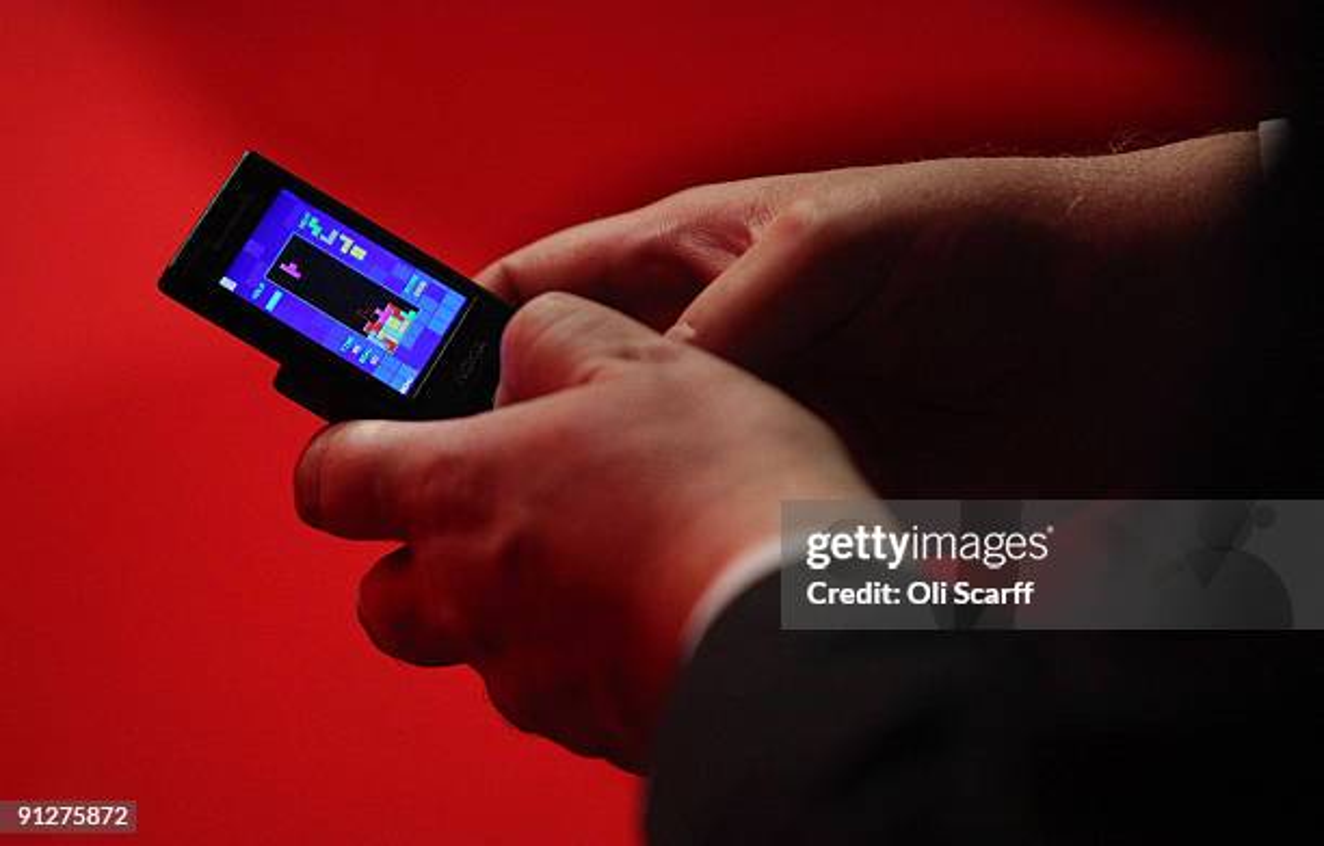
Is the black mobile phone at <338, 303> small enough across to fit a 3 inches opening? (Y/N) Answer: Y
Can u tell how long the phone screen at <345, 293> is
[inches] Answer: around 2.0 inches
